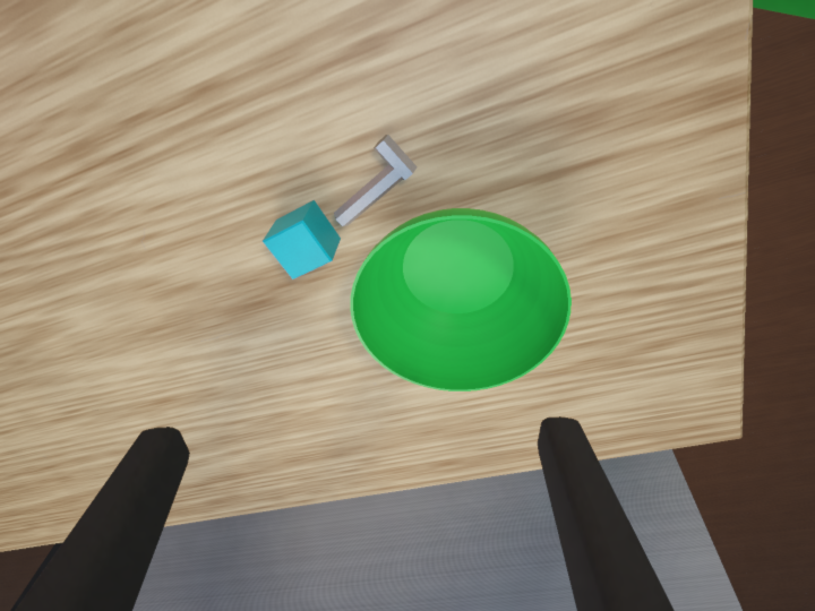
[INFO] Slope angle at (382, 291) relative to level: 57 deg
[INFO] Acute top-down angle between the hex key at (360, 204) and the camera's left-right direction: 42 deg
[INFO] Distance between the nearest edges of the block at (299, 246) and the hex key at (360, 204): 0.006 meters
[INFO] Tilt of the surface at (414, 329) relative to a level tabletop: 57 deg
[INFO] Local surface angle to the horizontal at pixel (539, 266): 59 deg
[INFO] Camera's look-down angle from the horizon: 53 deg
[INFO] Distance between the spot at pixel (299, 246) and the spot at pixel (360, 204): 0.032 meters
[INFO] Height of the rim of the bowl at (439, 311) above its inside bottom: 0.036 meters
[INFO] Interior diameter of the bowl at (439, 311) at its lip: 0.089 meters
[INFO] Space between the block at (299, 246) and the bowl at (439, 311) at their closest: 0.016 meters
